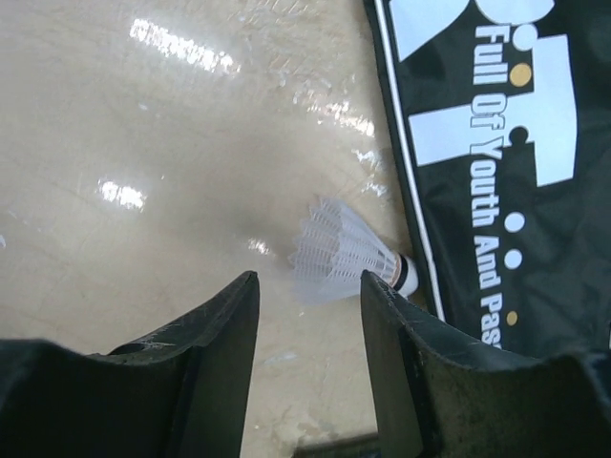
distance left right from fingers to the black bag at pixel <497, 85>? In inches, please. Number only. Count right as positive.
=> 4.2
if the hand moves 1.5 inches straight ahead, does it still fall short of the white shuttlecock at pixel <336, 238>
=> Yes
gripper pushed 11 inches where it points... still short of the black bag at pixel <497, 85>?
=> No
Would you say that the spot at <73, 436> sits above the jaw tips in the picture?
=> No
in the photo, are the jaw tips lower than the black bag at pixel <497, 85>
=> Yes
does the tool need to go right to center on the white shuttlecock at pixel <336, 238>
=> Yes
